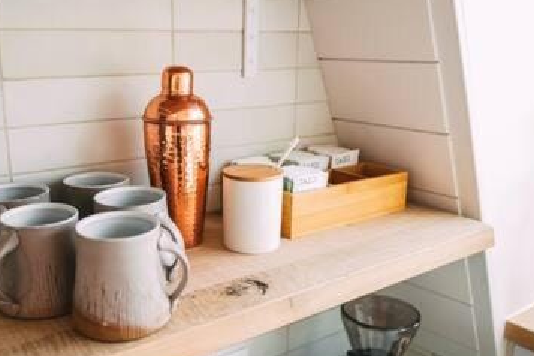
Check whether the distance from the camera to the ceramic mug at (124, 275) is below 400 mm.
no
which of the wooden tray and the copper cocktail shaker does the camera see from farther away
The wooden tray is the more distant one.
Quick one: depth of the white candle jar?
About 797 mm from the camera.
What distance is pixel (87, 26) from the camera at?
Looks like 808 mm.
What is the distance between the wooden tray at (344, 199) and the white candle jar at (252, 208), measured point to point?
Close to 174 mm.
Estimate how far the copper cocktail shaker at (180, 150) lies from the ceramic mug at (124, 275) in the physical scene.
Close to 218 mm.
